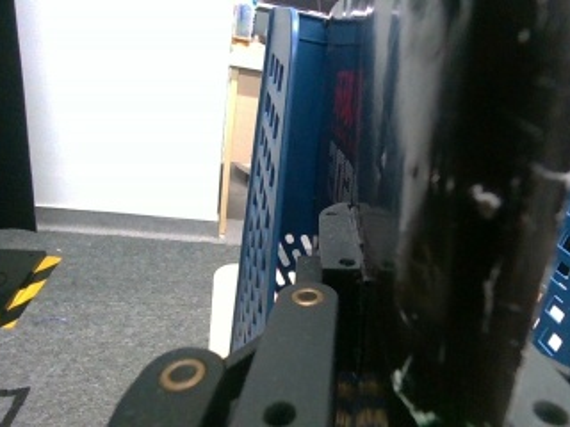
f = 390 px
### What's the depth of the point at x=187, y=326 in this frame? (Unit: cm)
Looks like 117.1 centimetres.

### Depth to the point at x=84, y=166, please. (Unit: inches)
It's about 56.7 inches away.

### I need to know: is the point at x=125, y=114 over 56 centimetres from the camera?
yes

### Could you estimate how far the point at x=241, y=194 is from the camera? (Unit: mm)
It's 1986 millimetres away.

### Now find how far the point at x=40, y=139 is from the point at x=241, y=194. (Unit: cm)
~87.4 centimetres

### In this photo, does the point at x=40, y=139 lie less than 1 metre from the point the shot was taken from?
no

